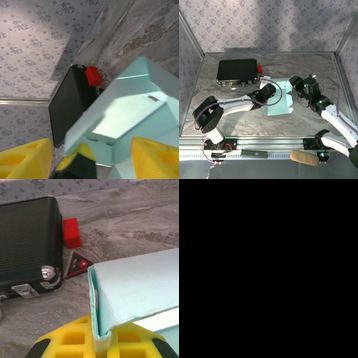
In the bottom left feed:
From the camera, how far is the small red-and-black triangular tag at (x=78, y=264)? I need it in centimeters. Digits only.

27.8

Under 50 cm from the camera, point (x=149, y=249)?

yep

Can you tell if point (x=148, y=247) is closer to the camera than point (x=153, y=322)?

nope

Find which of point (x=175, y=337) and point (x=10, y=283) lies farther from the camera.

point (x=10, y=283)

Does point (x=29, y=211) fall at a range of less than 60 cm from the camera?

yep

Find the distance between point (x=21, y=309) and the camera. I need it in centimeters. Digits only.

25.3

